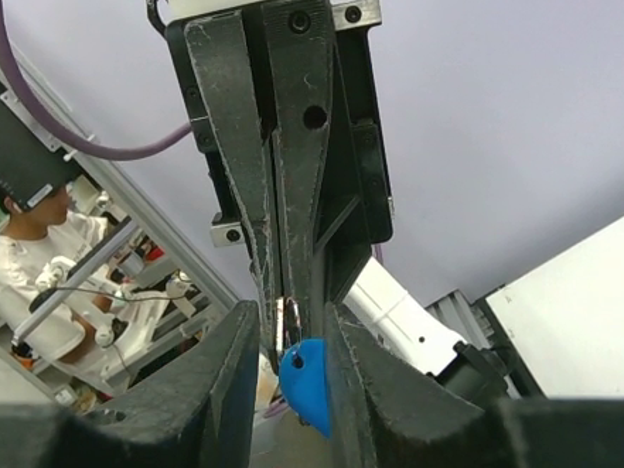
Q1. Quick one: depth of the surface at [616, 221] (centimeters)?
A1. 86.1

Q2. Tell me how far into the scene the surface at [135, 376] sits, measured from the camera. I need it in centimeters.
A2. 150.0

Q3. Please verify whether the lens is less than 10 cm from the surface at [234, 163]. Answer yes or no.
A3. no

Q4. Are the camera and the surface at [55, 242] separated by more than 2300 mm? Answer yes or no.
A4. no

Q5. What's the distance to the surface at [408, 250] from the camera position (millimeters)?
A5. 863

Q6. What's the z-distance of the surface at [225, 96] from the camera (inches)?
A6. 7.5

